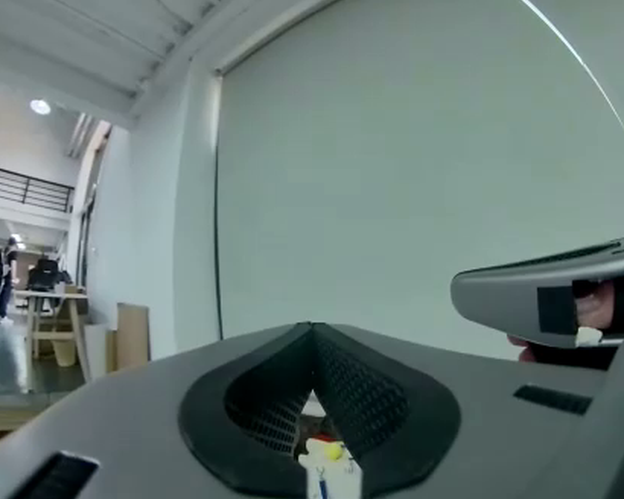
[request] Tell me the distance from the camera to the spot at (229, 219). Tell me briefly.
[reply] Around 111.1 cm.
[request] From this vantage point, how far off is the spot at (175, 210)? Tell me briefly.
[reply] It's 101.6 cm away.
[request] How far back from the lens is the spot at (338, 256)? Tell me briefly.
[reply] 79.2 cm.
